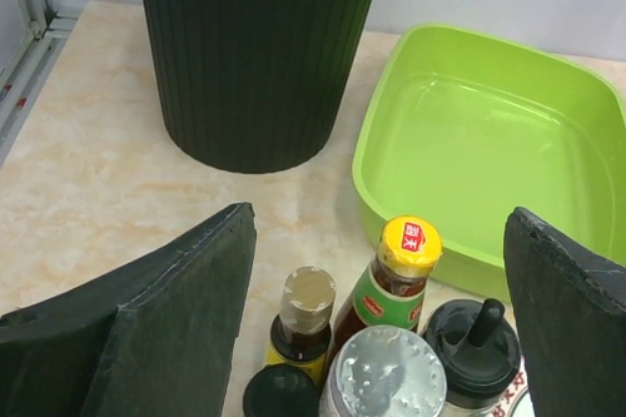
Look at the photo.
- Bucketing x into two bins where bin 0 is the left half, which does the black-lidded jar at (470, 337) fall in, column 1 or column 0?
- Column 1.
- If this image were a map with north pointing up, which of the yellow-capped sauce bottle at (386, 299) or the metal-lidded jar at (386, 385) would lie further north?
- The yellow-capped sauce bottle.
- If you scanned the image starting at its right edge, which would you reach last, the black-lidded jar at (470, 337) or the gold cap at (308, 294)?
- The gold cap.
